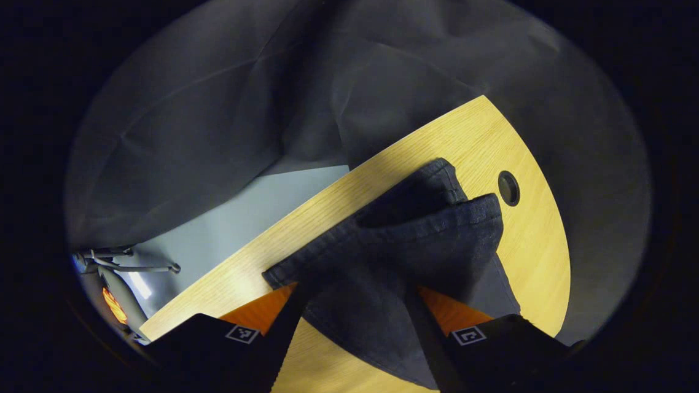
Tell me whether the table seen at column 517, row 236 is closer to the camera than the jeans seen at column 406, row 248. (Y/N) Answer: N
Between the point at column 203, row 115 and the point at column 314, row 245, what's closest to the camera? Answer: the point at column 314, row 245
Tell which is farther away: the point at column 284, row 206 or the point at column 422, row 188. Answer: the point at column 284, row 206
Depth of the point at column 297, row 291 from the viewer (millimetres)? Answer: 129 millimeters
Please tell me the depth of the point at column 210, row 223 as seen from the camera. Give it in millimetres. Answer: 819 millimeters
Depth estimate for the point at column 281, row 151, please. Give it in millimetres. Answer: 721 millimeters
